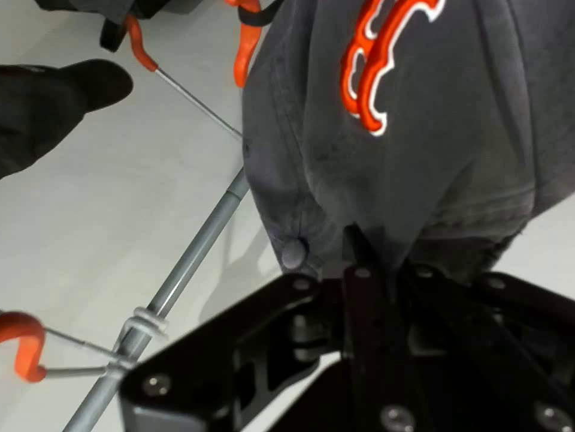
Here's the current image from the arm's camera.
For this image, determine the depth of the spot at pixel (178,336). Roughly 724 mm from the viewpoint.
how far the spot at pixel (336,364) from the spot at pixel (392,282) Somewhere around 48 mm.
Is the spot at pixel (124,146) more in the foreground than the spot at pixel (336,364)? no
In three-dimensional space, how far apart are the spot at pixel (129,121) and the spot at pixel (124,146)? Best guess: 90 mm.
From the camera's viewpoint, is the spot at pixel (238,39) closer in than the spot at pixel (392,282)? no
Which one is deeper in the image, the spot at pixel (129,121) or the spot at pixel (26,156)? Farther: the spot at pixel (129,121)
